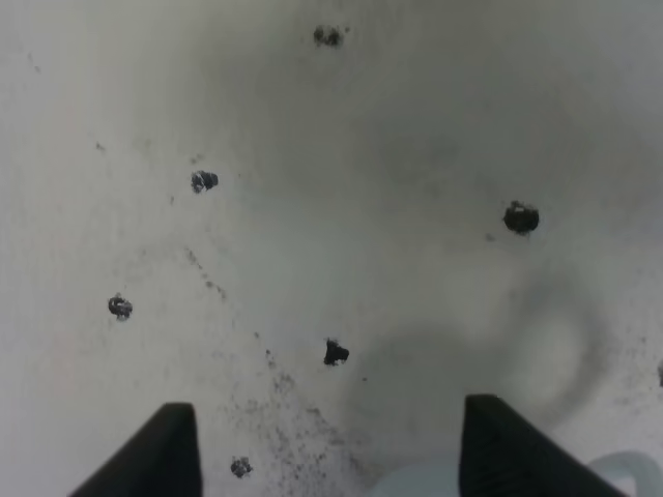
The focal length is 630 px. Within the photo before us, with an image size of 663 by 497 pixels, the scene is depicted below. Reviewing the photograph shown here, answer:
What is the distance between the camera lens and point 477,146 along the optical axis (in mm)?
187

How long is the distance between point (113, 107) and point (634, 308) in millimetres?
190

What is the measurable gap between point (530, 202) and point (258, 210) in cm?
9.1

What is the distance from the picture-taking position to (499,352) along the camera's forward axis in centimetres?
19.3

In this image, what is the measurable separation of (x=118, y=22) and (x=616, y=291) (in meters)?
0.191

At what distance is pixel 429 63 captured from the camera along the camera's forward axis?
0.189m

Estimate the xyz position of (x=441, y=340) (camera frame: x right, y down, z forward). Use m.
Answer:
(0.033, 0.028, 0.200)

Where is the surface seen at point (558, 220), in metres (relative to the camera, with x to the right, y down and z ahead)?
(0.064, -0.009, 0.181)

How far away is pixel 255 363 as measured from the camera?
0.749ft

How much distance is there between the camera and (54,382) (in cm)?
26.8

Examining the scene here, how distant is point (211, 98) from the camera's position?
220 mm

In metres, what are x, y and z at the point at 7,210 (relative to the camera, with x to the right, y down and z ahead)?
(-0.137, -0.017, 0.264)

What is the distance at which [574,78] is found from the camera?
17.4 cm

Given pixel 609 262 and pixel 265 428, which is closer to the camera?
pixel 609 262

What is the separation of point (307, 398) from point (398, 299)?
50mm

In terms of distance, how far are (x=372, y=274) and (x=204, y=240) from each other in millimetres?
65

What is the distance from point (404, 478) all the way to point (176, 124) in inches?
5.76

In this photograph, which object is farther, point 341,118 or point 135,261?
point 135,261

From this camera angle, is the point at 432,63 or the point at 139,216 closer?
the point at 432,63

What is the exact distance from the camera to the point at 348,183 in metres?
0.204

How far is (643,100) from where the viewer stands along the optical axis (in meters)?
0.169
